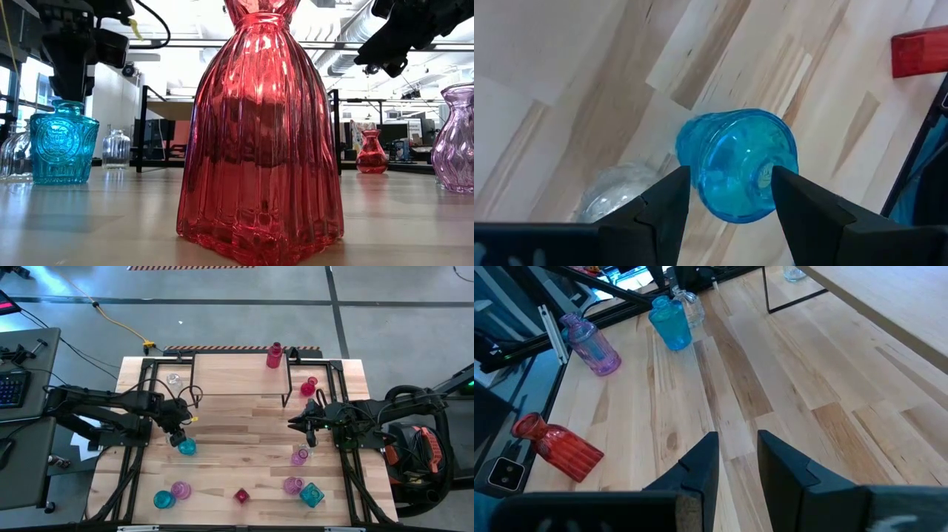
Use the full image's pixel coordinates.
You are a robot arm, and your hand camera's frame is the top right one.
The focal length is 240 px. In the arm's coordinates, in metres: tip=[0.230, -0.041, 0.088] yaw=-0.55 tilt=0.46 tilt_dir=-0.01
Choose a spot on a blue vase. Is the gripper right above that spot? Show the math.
Blue vase: pixel (736, 164)
Where the gripper would land: (714, 165)
Offset right in the picture ≈ 0.012 m
Offset up in the picture ≈ 0.000 m
Picture right, in the arm's axes = (cos(yaw), sin(yaw)) = (cos(-0.55), sin(-0.55)) = (0.853, -0.523)
Picture up, in the arm's axes = (-sin(yaw), cos(yaw)) = (0.523, 0.853)
Move = offset right · picture right + offset up · picture up = 0.012 · (0.853, -0.523) + 0.000 · (0.523, 0.853) = (0.010, -0.006) m
Goal = tip + move = (0.230, -0.041) + (0.010, -0.006) = (0.240, -0.047) m
Distance to move = √(0.010² + (-0.006)²) = 0.012 m
Lined up (within 0.02 m)? 0.012 < 0.02, so yes
